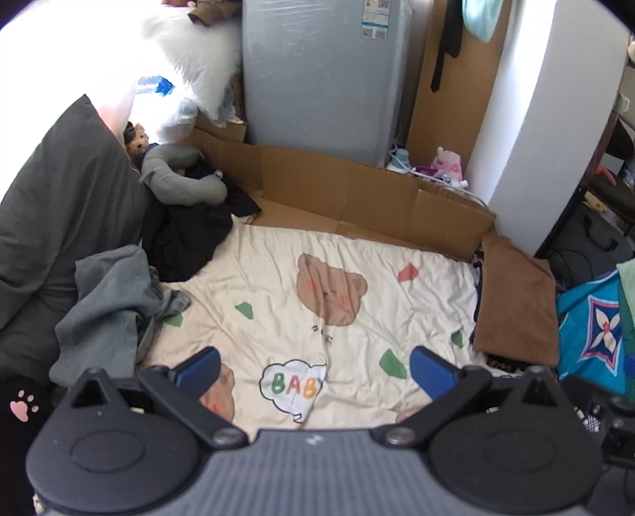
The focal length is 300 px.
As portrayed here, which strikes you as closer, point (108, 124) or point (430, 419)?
point (430, 419)

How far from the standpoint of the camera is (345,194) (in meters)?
0.882

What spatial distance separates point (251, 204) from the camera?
944 millimetres

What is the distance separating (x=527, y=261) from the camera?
69.0 centimetres

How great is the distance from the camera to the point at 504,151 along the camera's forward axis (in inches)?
23.85

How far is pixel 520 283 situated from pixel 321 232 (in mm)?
612

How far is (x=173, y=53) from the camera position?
0.581 meters

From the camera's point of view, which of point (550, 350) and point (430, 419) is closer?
point (430, 419)

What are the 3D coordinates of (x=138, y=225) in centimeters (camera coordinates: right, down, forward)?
(-52.1, -15.5, 72.5)

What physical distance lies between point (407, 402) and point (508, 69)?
0.952 m

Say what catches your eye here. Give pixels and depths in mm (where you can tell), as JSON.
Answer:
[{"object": "bear-print sheet", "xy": [278, 278], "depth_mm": 774}, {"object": "black garment", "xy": [187, 238], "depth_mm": 742}, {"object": "cardboard", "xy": [337, 187], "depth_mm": 876}, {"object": "grey-green garment", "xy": [107, 302], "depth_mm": 545}, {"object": "dark pillow", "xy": [60, 206]}]

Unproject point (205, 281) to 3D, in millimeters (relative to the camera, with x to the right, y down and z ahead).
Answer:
(-299, 7, 742)

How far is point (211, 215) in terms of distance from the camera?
770 mm

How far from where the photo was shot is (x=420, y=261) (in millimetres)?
838

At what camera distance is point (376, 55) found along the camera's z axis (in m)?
0.575

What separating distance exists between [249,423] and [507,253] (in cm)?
78.6

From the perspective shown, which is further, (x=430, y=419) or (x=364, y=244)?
(x=364, y=244)

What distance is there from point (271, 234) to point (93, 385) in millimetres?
825
